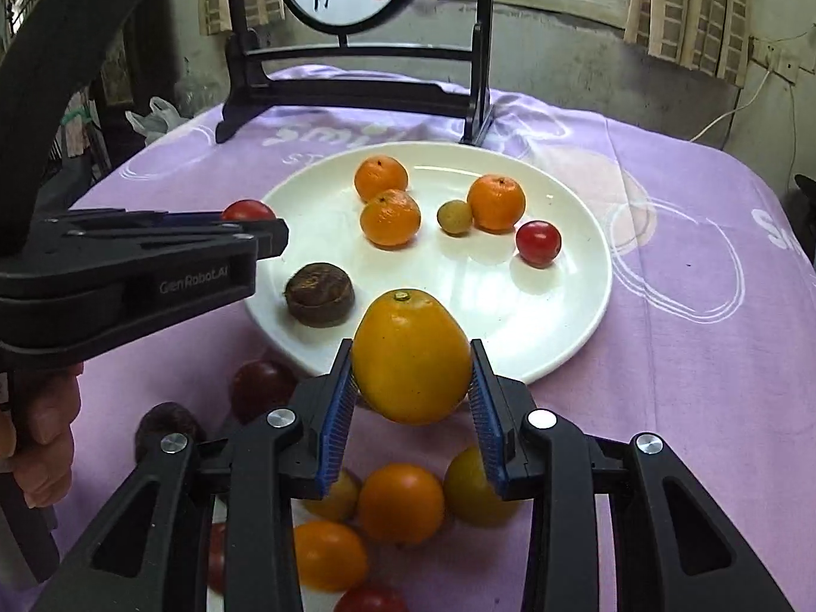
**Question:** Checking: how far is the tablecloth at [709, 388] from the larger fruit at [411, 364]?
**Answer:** 21.3cm

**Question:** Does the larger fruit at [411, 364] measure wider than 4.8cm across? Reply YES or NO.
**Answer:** NO

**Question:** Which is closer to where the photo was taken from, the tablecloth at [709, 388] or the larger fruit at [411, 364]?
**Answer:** the larger fruit

